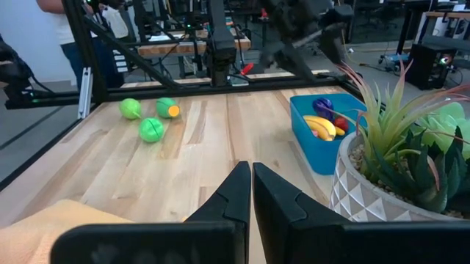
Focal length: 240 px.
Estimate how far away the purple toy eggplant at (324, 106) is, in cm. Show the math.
Physical size: about 3.8 cm
Endpoints: (320, 117), (328, 99)
Size in the image = sqrt((328 - 320)^2 + (117 - 99)^2) = 20 px
Depth = focal length * physical size / size in the image = 240 * 3.8 / 20 = 45.6 cm
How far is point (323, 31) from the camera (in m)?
0.421
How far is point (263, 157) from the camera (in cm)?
42.8
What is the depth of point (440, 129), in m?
0.163
